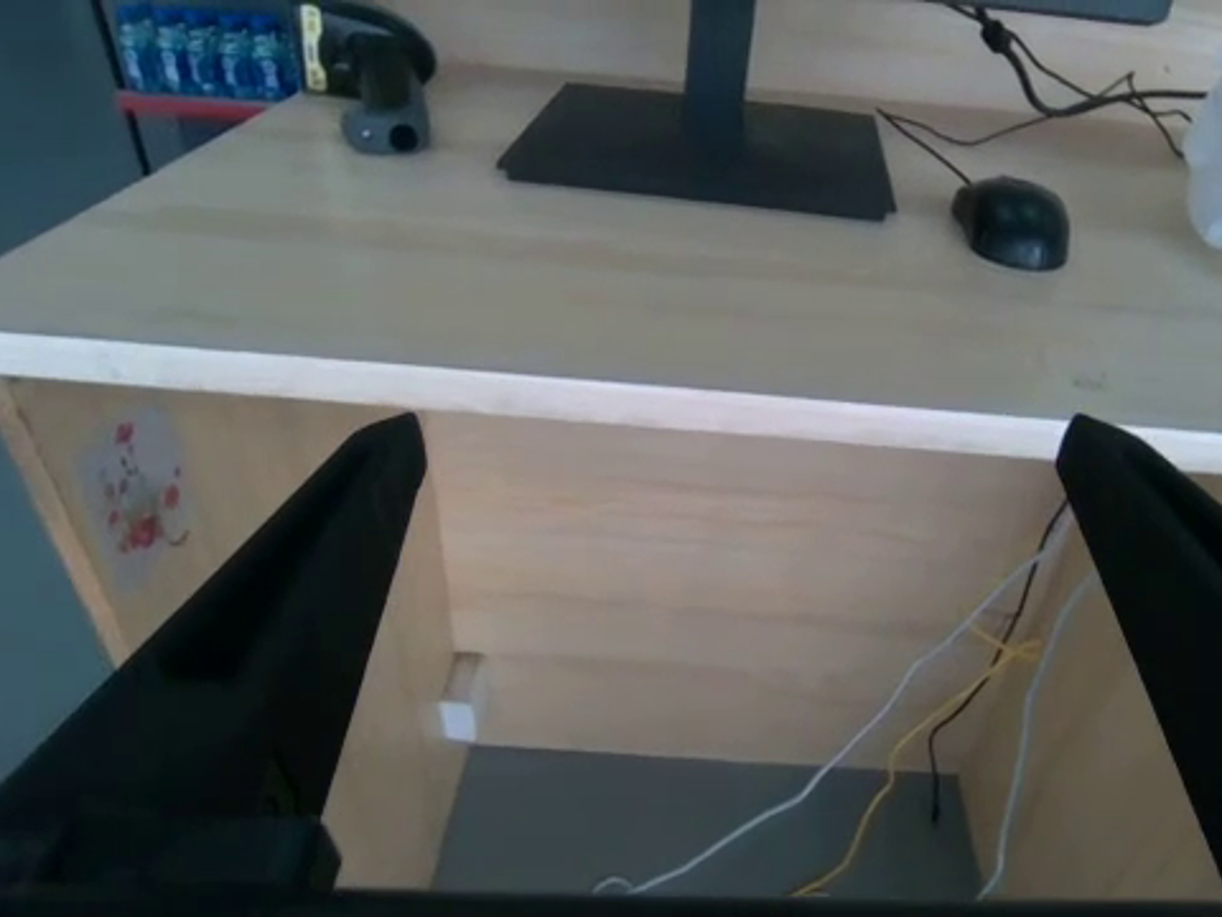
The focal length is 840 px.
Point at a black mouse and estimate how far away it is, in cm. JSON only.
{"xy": [1006, 207], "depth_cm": 45.3}
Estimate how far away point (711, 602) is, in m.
1.077
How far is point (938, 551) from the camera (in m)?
1.006
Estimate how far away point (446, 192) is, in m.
0.467
